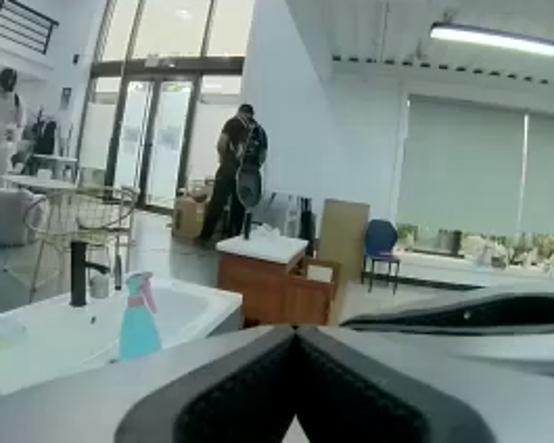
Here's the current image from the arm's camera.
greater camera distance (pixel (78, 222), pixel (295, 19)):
Pixel (295, 19).
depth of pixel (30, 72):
4.58 m.
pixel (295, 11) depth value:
2.31 m.
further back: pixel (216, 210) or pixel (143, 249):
Pixel (216, 210).
